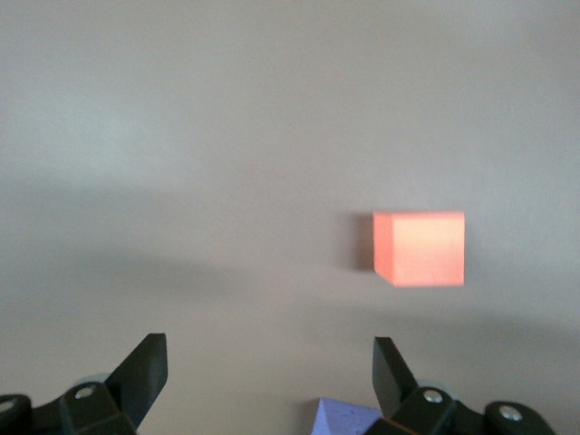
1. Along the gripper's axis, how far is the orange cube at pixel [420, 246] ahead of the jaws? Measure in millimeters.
Measured along the approach axis, the fingertips are short of the orange cube at pixel [420, 246] by 134 millimeters.
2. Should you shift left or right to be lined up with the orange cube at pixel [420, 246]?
With respect to the fingers, the orange cube at pixel [420, 246] is located on the right.
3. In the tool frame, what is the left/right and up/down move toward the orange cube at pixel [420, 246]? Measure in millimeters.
The sideways and vertical offset from the gripper's axis to the orange cube at pixel [420, 246] is 117 millimeters right and 29 millimeters up.
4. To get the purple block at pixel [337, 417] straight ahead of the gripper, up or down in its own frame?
To aim directly at the purple block at pixel [337, 417], the end effector must shift, in its own frame, down.
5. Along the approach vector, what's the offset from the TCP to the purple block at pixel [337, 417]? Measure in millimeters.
The fingertips would draw even with the purple block at pixel [337, 417] after a forward move of 168 millimeters.
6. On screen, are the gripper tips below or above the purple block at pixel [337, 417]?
In the camera image, the gripper tips are above the purple block at pixel [337, 417].
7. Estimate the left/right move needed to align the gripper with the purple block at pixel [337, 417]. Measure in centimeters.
In the left-right direction, the purple block at pixel [337, 417] is displaced from the claw by 5.4 centimeters right.
